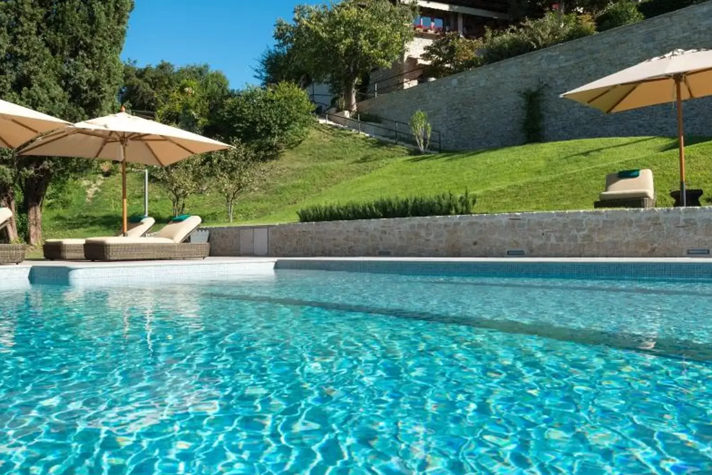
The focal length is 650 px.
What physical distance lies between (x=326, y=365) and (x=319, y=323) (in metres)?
1.95

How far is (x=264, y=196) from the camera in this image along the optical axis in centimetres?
2430

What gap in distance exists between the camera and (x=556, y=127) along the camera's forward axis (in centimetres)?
2441

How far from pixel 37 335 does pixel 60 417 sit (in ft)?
9.27

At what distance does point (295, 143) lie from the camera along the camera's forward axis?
2943 cm

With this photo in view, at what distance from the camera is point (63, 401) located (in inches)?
150

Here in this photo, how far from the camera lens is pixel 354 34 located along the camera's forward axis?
1317 inches

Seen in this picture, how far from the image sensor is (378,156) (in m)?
27.6

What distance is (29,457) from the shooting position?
2915 mm

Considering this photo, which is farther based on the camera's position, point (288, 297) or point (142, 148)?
point (142, 148)

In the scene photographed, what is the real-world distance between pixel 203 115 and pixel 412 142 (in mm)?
10367

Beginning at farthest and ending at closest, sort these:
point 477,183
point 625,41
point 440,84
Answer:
point 440,84 > point 625,41 > point 477,183

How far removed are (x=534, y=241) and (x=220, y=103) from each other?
68.9ft

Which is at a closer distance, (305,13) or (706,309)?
(706,309)

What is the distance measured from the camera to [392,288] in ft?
32.5

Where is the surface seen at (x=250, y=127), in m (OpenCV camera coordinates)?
(-4.81, -4.95, 28.59)

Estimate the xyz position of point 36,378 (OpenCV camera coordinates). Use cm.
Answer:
(-222, 97, 433)

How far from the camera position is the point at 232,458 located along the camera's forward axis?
296cm

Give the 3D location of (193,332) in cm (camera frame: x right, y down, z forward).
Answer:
(-158, 92, 614)

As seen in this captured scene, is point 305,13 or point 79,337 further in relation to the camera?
point 305,13

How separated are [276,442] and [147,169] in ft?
67.3

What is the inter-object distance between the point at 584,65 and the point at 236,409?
2340 cm

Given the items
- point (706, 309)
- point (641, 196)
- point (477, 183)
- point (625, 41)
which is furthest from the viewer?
point (625, 41)
